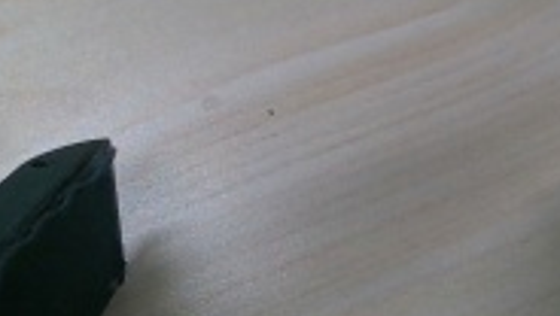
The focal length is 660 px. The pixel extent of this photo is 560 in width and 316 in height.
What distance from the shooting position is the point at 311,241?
0.338ft

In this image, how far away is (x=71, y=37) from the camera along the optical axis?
4.90 inches

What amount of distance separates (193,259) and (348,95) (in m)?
0.039

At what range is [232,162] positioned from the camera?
110 mm

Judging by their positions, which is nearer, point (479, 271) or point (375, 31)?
point (479, 271)

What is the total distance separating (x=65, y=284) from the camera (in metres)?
0.073

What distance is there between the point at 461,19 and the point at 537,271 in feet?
0.167

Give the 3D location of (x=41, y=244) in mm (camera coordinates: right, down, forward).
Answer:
(-24, 9, 68)

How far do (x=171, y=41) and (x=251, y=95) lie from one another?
0.019m

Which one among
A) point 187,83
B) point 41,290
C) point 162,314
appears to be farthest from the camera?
point 187,83

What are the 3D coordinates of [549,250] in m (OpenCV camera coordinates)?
(0.042, 0.015, 0.101)

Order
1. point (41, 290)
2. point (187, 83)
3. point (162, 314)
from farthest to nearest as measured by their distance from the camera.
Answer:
point (187, 83), point (162, 314), point (41, 290)

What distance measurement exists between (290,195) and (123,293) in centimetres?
3.0

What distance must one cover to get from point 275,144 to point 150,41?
0.032 meters

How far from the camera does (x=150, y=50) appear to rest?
0.402 feet

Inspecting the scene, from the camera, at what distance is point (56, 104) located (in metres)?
0.117

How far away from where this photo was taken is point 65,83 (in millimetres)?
119

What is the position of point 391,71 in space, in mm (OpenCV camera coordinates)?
(20, -16, 118)

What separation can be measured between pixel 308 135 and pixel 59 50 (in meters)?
0.049

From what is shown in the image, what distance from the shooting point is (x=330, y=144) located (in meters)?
0.111

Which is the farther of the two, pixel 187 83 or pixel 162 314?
pixel 187 83

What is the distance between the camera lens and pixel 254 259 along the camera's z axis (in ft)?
0.334
